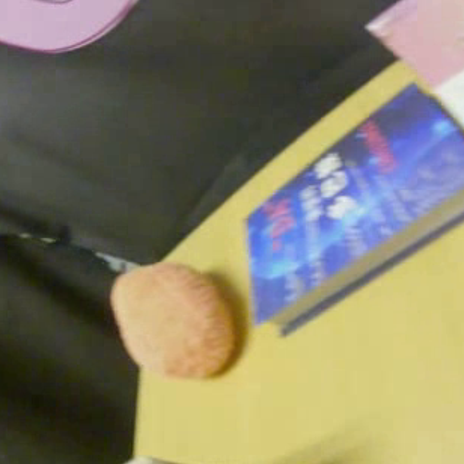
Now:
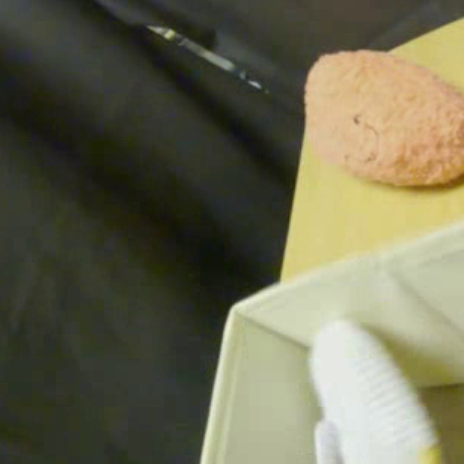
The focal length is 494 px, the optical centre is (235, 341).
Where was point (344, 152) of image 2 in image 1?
[139, 360]
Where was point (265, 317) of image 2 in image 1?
out of view
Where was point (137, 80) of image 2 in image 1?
[9, 290]
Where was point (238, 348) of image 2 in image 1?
out of view
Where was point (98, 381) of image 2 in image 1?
out of view
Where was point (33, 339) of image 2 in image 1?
out of view
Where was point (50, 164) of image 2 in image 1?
out of view
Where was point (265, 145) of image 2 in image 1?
hidden
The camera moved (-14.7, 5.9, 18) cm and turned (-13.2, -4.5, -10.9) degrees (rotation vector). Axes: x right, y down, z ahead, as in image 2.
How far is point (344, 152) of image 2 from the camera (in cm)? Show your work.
In image 1: (139, 360)
Lens distortion: too large to triangulate
Estimated depth ≈ 37.7 cm
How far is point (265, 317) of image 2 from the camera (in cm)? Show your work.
In image 1: out of view, so can't triangulate
Estimated depth ≈ 23.9 cm
